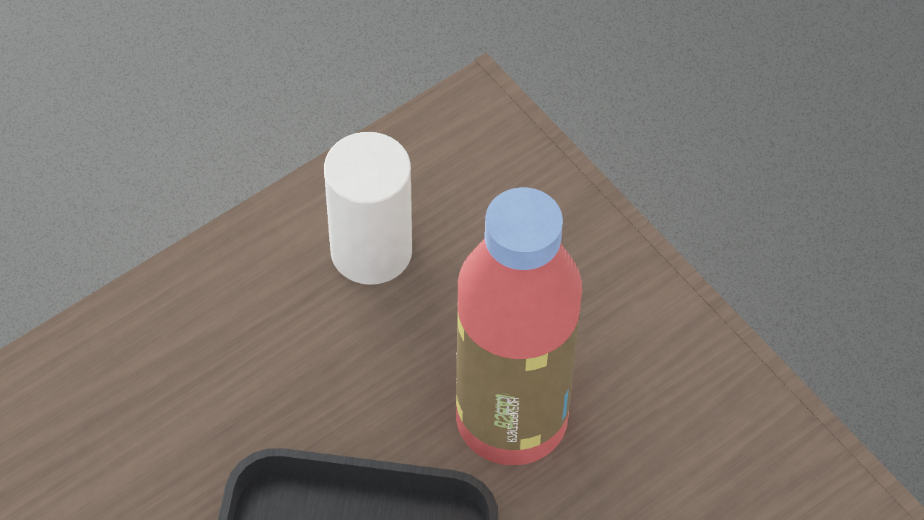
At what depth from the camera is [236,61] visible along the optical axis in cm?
200.4

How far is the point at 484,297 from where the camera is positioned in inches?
33.84

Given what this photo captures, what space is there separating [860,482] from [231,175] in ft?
3.497

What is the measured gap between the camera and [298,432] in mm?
967

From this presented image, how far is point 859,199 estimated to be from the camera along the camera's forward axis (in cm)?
192.9

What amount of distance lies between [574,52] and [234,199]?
349 millimetres

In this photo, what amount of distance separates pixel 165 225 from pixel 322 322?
933mm

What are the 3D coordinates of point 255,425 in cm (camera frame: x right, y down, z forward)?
(-9.3, 7.4, 96.9)

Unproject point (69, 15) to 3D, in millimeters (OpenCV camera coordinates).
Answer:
(-369, -230, 2031)

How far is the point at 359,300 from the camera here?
3.295 ft

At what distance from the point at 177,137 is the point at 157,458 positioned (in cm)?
102.5

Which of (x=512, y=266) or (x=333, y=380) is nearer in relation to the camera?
(x=512, y=266)

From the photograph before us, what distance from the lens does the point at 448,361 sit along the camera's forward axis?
3.240ft

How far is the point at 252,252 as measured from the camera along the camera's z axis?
1.018 metres

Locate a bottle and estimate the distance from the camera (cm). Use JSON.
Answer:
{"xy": [517, 331], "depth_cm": 86.2}

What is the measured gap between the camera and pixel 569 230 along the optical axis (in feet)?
3.366

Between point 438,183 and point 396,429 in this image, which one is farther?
point 438,183

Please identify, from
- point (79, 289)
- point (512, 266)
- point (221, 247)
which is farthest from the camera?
point (79, 289)
